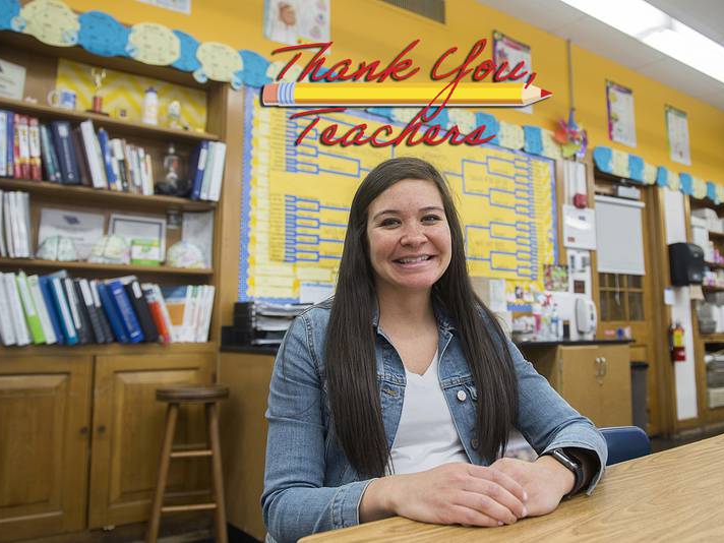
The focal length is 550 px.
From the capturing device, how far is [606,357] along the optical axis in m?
3.72

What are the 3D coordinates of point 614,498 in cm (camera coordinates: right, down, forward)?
(39, 35, 86)

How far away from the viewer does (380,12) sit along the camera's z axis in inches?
161

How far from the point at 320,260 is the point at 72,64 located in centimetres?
180

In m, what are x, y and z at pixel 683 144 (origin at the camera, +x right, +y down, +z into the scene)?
(3.60, -1.42, 6.27)

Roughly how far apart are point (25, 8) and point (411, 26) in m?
2.59

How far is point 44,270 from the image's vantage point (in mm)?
2922

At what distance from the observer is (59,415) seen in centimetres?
266

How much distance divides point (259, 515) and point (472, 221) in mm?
2691

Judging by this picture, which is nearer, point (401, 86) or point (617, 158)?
point (401, 86)

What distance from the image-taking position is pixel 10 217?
8.69 ft

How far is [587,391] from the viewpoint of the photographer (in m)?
3.58

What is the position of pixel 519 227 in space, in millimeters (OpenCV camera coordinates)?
(1296, -365, 4603)

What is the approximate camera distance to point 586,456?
0.97 m

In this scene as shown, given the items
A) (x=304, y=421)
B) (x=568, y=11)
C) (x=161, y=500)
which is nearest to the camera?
(x=304, y=421)

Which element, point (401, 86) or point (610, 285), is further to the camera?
point (610, 285)

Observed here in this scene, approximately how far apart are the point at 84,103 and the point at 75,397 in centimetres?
161

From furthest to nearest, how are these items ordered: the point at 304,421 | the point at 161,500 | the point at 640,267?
the point at 640,267 > the point at 161,500 > the point at 304,421

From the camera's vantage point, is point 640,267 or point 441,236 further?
point 640,267

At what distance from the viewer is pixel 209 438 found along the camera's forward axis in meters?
2.68

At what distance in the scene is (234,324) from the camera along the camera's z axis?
3.09 meters

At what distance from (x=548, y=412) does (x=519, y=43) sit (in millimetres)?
4416

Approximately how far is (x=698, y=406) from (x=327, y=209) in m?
4.66
